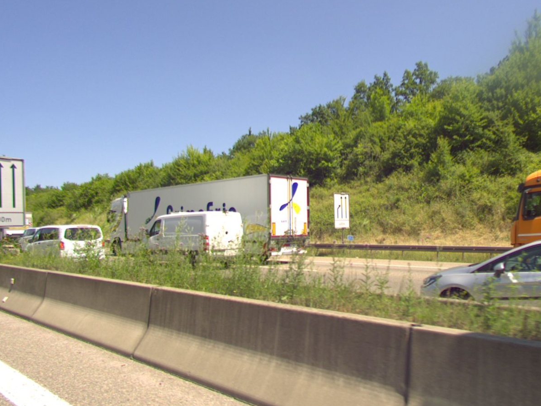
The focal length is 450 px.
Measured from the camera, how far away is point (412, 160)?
116 ft

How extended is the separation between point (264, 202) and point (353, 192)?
18.8m

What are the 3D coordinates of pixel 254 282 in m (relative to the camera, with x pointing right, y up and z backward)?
(-0.46, -2.43, -14.20)

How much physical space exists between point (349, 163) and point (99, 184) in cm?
4910

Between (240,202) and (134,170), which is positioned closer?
(240,202)

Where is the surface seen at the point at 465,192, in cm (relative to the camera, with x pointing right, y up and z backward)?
(1240, 68, -2776)

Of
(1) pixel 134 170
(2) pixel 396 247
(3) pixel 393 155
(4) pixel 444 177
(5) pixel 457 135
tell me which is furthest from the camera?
(1) pixel 134 170

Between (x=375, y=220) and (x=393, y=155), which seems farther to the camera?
(x=393, y=155)

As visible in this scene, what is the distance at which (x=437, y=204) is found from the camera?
29.1 m

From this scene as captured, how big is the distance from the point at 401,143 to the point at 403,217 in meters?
9.43

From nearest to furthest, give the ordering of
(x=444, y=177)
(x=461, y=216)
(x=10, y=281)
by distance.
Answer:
(x=10, y=281) → (x=461, y=216) → (x=444, y=177)

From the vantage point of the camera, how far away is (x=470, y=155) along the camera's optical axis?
102ft

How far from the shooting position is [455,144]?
3183cm

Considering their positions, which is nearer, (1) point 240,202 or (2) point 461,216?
(1) point 240,202

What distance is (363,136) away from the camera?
135 ft

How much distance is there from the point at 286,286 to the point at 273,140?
136 feet

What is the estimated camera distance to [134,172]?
71890mm

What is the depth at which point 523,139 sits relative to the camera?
99.8ft

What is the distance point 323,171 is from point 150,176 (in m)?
31.0

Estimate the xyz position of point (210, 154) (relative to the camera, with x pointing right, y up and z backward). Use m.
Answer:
(-7.73, 6.25, -62.23)

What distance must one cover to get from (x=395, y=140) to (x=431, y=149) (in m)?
5.33

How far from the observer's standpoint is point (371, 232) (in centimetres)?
2974

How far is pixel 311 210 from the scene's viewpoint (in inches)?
841
